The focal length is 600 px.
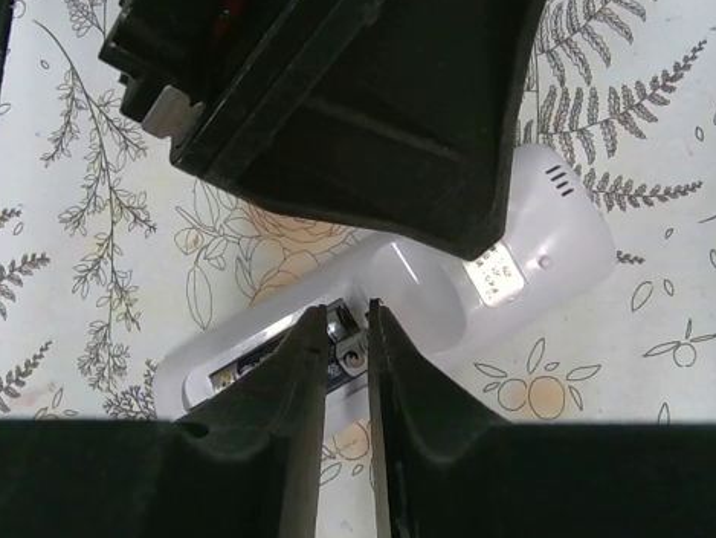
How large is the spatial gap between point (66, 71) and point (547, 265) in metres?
0.171

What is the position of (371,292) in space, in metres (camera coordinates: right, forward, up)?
(0.004, 0.168, -0.006)

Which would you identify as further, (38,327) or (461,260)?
(38,327)

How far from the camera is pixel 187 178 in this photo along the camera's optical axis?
0.196 m

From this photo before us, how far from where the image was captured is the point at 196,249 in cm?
19.6

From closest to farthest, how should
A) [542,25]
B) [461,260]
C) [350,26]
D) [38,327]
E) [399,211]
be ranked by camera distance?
[350,26], [399,211], [461,260], [542,25], [38,327]

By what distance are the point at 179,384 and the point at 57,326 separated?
0.058 m

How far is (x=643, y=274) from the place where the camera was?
0.178 meters

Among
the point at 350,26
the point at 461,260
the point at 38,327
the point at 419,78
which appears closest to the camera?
the point at 350,26

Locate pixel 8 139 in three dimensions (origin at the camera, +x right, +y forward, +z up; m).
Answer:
(-0.122, 0.205, 0.045)

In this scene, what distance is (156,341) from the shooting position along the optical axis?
0.646ft

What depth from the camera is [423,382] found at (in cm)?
9.6

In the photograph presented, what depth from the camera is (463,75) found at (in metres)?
0.109

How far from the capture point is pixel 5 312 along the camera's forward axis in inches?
8.05

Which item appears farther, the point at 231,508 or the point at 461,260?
the point at 461,260

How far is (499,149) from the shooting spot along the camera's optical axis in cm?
12.5

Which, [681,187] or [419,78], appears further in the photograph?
[681,187]

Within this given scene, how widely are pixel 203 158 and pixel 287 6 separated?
0.028m

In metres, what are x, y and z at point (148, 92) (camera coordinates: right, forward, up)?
(-0.030, 0.086, 0.026)

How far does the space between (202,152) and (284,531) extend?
0.189 feet

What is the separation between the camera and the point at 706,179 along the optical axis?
0.576 feet

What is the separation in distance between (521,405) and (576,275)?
1.74 inches

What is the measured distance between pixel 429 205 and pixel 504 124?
0.080ft
